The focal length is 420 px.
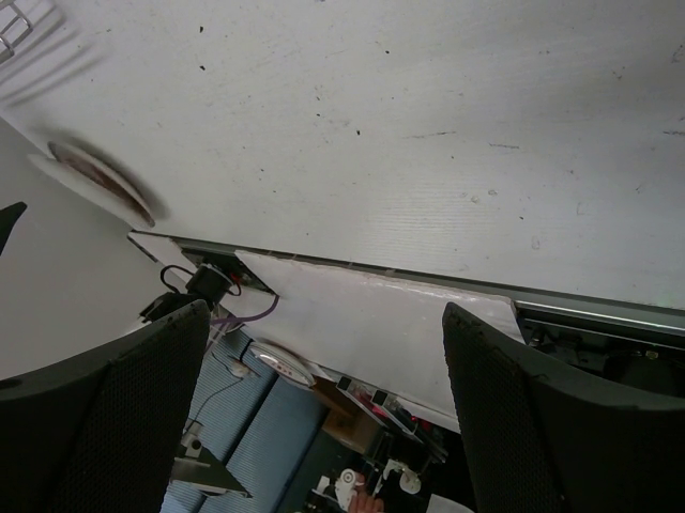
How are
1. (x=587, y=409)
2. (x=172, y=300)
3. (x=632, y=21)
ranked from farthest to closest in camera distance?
(x=172, y=300), (x=632, y=21), (x=587, y=409)

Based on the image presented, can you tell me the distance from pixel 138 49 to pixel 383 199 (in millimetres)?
229

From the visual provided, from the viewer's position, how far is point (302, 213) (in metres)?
0.422

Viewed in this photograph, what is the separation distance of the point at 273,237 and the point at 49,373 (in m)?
0.436

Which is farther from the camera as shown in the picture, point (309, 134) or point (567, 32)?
point (309, 134)

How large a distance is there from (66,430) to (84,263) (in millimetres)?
927

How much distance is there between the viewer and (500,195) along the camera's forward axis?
26.6cm

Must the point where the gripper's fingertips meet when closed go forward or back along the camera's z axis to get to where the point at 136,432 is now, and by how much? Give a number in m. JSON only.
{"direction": "back", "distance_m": 0.054}

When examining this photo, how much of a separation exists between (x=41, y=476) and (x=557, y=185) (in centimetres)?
25.4

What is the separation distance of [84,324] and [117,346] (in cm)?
92.2

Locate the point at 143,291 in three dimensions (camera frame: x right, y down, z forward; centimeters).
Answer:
(-45.9, 6.5, 96.3)

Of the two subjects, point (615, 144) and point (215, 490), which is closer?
point (615, 144)

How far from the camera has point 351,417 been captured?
431.2 centimetres

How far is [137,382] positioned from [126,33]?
32.8 cm

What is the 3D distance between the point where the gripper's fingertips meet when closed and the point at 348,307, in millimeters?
431

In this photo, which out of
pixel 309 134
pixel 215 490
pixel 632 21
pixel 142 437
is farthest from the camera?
pixel 215 490

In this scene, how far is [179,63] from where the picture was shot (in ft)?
1.050

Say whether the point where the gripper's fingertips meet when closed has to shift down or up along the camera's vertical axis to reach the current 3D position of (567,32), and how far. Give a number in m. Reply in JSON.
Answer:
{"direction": "up", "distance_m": 0.112}

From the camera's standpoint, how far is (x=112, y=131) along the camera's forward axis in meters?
0.489

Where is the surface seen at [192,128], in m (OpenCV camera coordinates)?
(-0.142, -0.126, 0.392)

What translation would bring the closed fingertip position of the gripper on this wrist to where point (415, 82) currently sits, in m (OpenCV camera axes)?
(0.046, -0.115, 0.079)

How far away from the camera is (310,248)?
48.6 centimetres

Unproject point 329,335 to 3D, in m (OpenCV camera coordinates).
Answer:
(-0.025, 0.132, 0.769)

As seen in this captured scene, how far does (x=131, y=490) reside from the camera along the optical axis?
9.3cm

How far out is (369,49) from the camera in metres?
0.226

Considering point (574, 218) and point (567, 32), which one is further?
point (574, 218)

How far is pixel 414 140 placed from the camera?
264 mm
